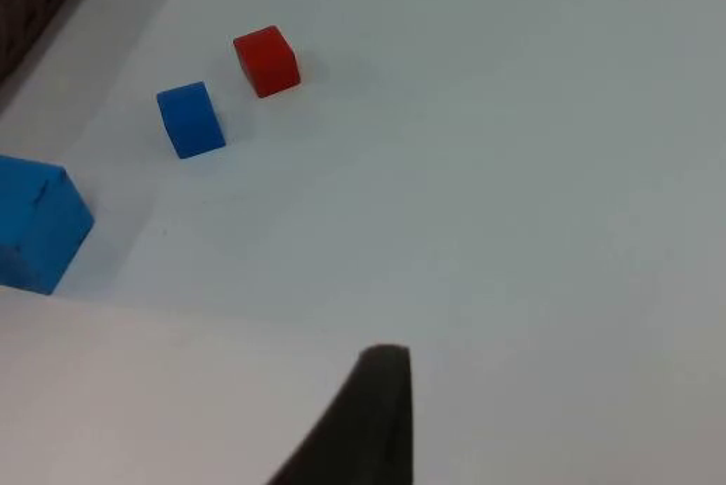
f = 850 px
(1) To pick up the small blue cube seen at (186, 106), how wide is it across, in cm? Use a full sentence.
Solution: Measured across, the small blue cube seen at (186, 106) comes to 2.8 centimetres.
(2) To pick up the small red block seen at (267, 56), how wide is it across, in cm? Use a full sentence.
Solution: Measured across, the small red block seen at (267, 56) comes to 3.2 centimetres.
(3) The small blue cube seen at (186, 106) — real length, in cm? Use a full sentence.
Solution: The estimate for the length of the small blue cube seen at (186, 106) is 4.0 centimetres.
